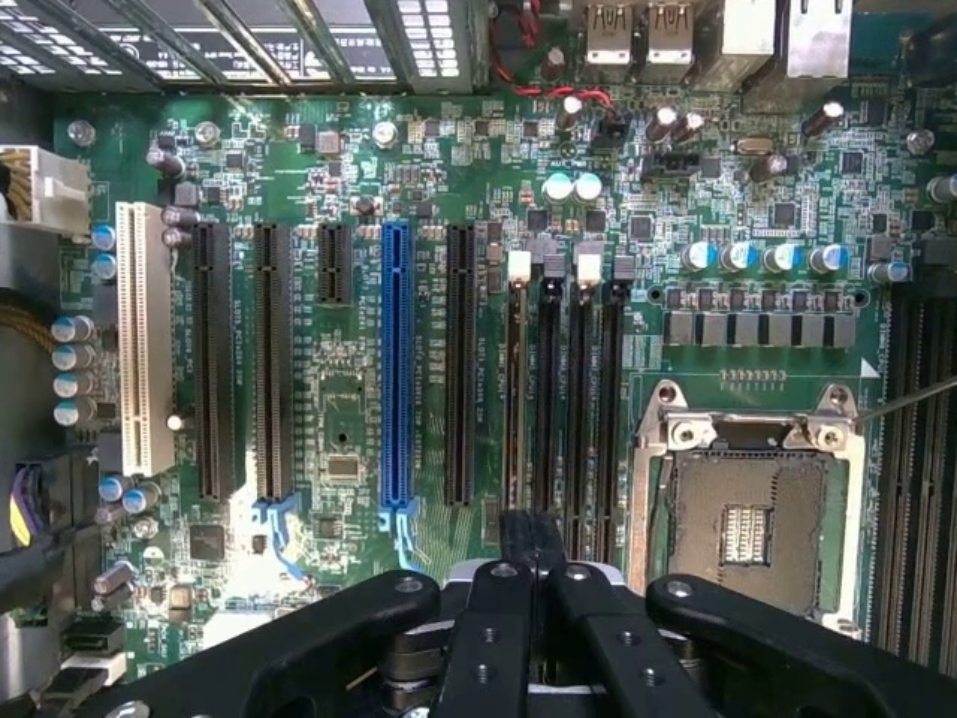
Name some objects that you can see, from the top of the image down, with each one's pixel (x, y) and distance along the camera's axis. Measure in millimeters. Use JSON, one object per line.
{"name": "white plastic connector", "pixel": [48, 192], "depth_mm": 171}
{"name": "white plastic connector", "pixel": [142, 258], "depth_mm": 177}
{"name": "white plastic connector", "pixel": [519, 262], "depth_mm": 172}
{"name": "white plastic connector", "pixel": [589, 267], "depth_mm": 171}
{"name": "green motherboard", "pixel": [489, 299], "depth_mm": 191}
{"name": "white plastic connector", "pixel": [115, 664], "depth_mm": 197}

